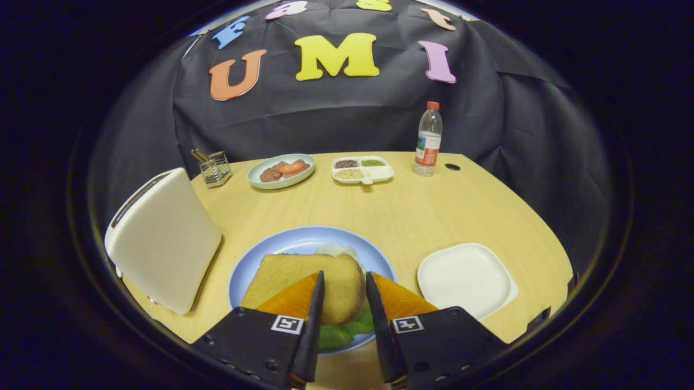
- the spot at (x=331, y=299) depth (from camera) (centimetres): 11.7
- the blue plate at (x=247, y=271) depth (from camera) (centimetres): 18.9
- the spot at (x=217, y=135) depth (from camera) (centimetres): 60.3
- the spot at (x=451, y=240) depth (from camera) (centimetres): 25.0
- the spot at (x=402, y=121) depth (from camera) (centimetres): 68.9
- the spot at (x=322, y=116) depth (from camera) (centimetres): 65.8
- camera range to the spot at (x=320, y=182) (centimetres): 44.9
